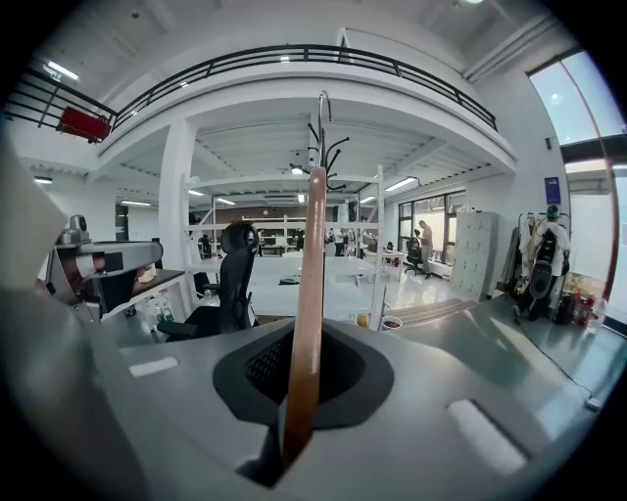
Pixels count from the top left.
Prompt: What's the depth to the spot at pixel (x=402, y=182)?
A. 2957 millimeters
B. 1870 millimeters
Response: A.

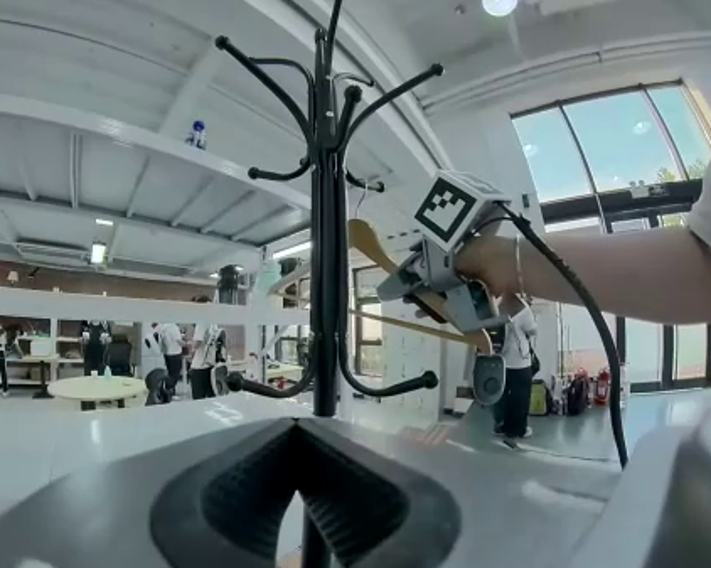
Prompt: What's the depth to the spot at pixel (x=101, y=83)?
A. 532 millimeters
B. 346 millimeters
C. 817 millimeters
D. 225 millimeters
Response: C.

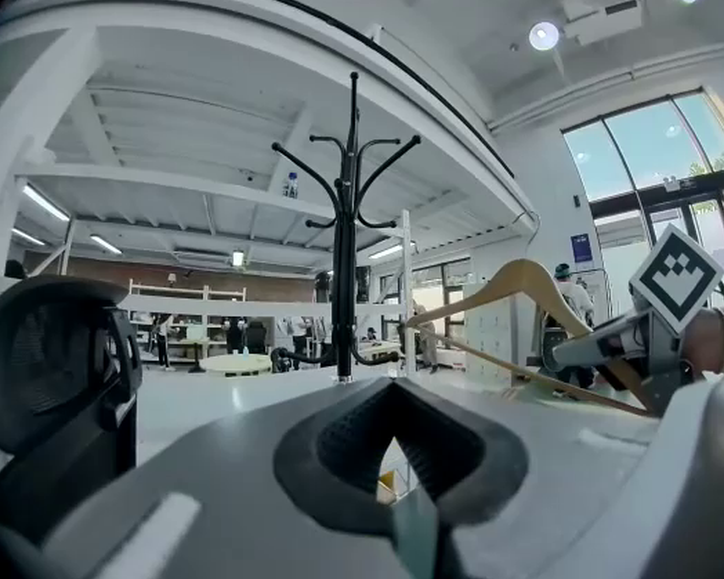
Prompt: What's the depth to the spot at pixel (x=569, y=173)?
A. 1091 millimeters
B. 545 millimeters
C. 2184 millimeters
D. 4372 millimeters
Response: C.

